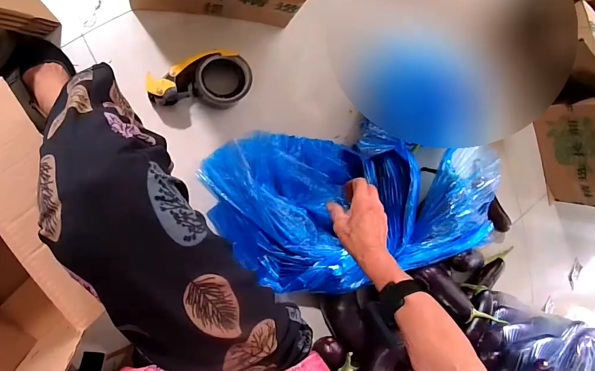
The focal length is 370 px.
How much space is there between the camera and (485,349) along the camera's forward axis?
72.4 centimetres

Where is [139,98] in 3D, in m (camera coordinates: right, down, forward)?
(-0.264, -0.161, 0.578)

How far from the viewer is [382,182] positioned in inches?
25.11

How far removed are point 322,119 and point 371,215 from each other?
255 mm

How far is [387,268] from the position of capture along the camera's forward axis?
0.437 meters

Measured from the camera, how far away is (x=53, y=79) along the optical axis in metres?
0.459

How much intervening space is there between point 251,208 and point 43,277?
35.1cm

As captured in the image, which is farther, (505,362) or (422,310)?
(505,362)

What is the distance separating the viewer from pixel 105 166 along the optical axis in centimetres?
19.2

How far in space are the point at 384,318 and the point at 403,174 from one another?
29.9 cm

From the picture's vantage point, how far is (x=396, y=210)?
2.088 feet

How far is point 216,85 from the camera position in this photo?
1.930 ft

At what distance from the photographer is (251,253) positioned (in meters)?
0.619

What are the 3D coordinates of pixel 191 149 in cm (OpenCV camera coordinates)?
(-18.0, -6.5, 60.9)

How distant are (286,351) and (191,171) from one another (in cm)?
37.5

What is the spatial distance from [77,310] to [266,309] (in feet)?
0.608

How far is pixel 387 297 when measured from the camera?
17.00 inches

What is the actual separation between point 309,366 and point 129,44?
1.954 ft

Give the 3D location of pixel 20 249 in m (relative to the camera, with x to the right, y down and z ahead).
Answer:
(-0.259, 0.049, 0.267)
